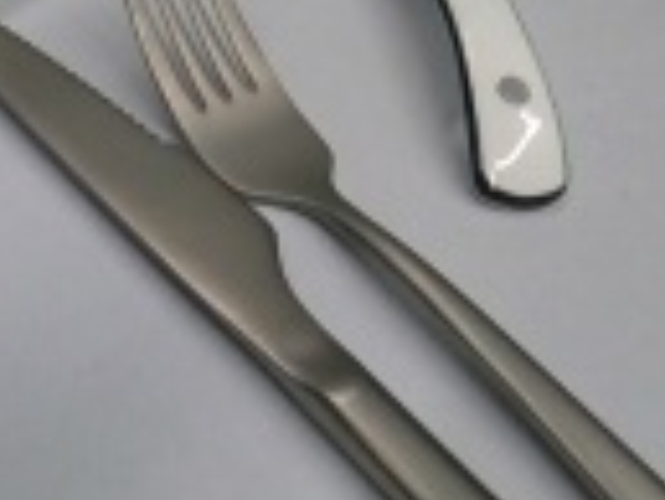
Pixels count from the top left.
- The spot at pixel [579, 167] or the spot at pixel [533, 466], farther from camera?
- The more distant is the spot at pixel [579, 167].
- distance the spot at pixel [270, 219] and the spot at pixel [533, 466]
- Roughly 2.3 inches.
- If you measured straight from the spot at pixel [59, 162] to the spot at pixel [579, 167] with a ruler, what would you get?
- They're about 3.8 inches apart.
